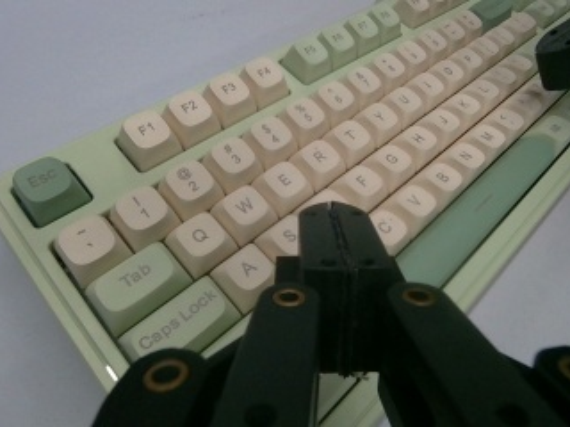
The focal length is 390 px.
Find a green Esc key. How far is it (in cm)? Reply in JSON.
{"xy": [48, 189], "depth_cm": 12.4}
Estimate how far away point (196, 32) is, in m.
0.24
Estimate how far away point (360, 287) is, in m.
0.07
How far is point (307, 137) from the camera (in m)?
0.16
